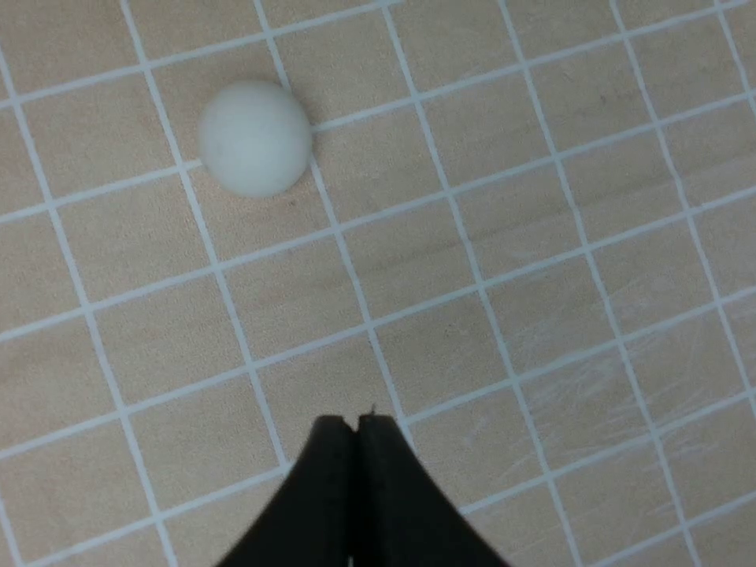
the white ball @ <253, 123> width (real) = 38 millimeters
